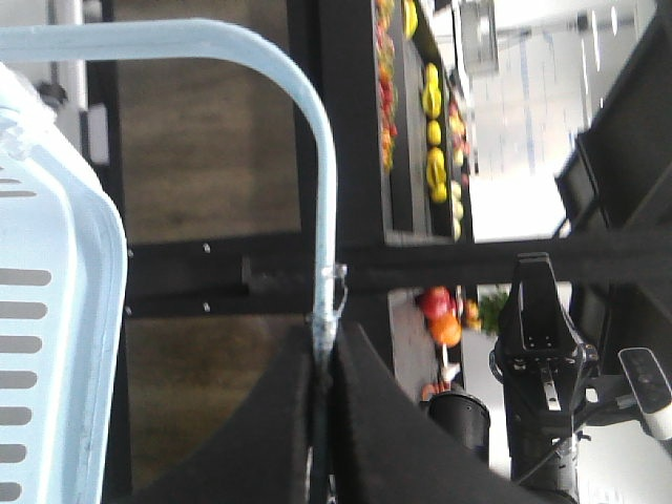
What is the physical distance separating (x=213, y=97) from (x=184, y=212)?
223mm

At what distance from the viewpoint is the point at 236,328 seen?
946 millimetres

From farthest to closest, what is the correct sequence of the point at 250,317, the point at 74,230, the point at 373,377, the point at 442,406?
the point at 250,317
the point at 442,406
the point at 74,230
the point at 373,377

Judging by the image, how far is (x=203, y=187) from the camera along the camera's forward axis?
974 mm

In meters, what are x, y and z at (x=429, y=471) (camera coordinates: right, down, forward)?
(0.013, 0.030, 0.065)

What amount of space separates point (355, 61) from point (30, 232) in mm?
746

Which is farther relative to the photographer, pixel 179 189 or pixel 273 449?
pixel 179 189

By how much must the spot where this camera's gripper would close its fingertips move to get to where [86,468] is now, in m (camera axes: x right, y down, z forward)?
(-0.116, 0.088, 0.136)

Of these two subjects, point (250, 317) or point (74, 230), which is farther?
point (250, 317)

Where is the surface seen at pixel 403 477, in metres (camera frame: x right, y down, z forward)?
(0.010, 0.030, 0.064)

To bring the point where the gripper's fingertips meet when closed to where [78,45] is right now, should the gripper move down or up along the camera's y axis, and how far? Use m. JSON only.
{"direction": "up", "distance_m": 0.081}

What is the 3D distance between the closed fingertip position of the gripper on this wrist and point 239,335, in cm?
85.6

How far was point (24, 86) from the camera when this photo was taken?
0.686 ft

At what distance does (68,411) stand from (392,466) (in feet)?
0.786

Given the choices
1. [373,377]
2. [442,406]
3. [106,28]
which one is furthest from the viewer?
[442,406]

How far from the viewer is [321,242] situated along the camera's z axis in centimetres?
11.9

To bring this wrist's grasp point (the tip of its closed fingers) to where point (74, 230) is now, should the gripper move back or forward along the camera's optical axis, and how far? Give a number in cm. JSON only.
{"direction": "forward", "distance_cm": 13.7}

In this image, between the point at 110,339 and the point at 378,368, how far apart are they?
210 mm

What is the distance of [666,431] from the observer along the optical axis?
1.190ft

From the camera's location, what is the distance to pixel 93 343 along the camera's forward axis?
262 millimetres

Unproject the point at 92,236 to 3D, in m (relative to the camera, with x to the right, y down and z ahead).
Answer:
(-0.115, 0.004, 0.262)

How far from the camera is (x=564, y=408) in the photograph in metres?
0.371

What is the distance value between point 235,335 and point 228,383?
0.090m

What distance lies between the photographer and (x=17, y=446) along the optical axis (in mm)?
251

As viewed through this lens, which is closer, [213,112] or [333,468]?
[333,468]

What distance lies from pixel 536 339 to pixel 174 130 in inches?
31.31

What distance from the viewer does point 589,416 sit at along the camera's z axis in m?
0.380
